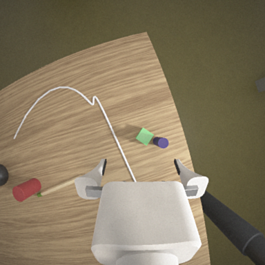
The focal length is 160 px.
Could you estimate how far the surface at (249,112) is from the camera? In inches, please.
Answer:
In camera coordinates, the surface at (249,112) has a depth of 41 inches.
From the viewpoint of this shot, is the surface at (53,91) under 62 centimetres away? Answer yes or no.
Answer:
Yes.
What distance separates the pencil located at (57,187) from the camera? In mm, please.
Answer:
The depth of the pencil located at (57,187) is 314 millimetres.
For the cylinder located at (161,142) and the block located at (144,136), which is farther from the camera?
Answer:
Of the pair the cylinder located at (161,142) and the block located at (144,136), the one farther out is the block.
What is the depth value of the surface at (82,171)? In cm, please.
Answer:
From where the picture was taken, the surface at (82,171) is about 32 centimetres away.
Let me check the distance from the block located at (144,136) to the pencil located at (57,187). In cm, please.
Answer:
The vector from the block located at (144,136) to the pencil located at (57,187) has a length of 22 centimetres.
